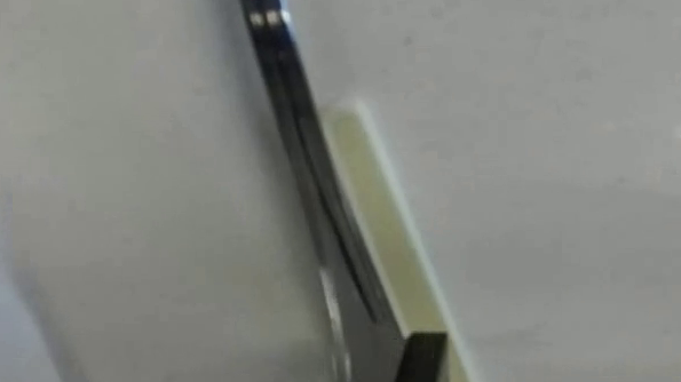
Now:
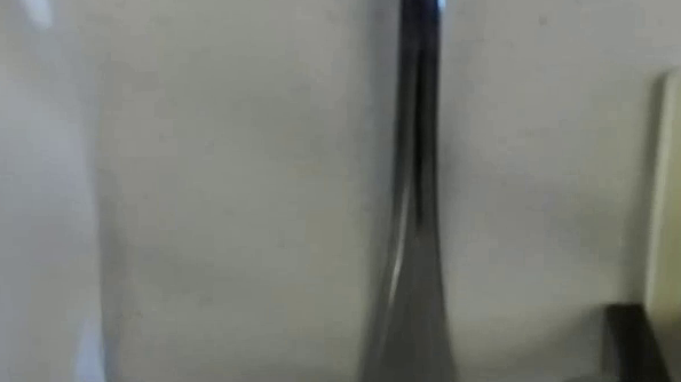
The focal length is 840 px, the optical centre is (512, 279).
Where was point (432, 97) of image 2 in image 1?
[319, 142]
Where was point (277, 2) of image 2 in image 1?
[142, 93]
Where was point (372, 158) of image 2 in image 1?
[281, 210]
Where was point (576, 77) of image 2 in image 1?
[451, 85]
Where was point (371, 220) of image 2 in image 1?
[298, 266]
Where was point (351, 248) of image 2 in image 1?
[289, 296]
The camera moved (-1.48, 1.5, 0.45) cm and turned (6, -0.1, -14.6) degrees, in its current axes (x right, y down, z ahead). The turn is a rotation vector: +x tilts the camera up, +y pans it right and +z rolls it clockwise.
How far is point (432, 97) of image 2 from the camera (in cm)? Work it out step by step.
In image 1: (319, 142)
Lens distortion: small
With the camera's turn undone = (319, 142) rotated by (-6, 0.1, 14.6) degrees = (352, 187)
Disparity in y = 187 − 97 = 90 px
Pixels from centre = 187 − 279 = -92 px
Depth = (focal length × move down − pixels from centre × move ahead) ÷ disparity = (840 × 1.5 − (-92) × 0.45) ÷ 90 = (1260 − (-41.4)) ÷ 90 = 1301.4 ÷ 90 = 14.5 cm
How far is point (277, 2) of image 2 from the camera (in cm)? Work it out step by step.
In image 1: (142, 93)
Lens distortion: small
With the camera's turn undone = (142, 93) rotated by (-6, 0.1, 14.6) degrees = (199, 98)
Disparity in y = 98 − 2 = 96 px
Pixels from centre = 98 − 279 = -181 px
Depth = (focal length × move down − pixels from centre × move ahead) ÷ disparity = (840 × 1.5 − (-181) × 0.45) ÷ 96 = (1260 − (-81.45)) ÷ 96 = 1341.45 ÷ 96 = 14.0 cm
